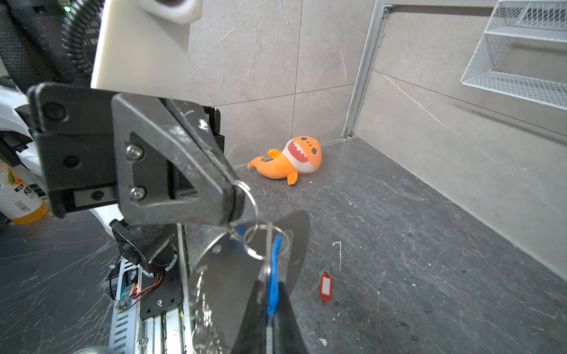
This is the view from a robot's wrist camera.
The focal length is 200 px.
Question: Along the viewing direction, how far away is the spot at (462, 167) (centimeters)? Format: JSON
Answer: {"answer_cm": 54.6}

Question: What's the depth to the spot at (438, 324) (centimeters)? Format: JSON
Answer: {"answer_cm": 35.0}

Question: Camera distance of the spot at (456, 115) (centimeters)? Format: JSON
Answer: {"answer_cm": 53.4}

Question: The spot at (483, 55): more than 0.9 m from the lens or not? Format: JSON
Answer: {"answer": false}

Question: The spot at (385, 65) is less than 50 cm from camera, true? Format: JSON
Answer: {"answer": false}

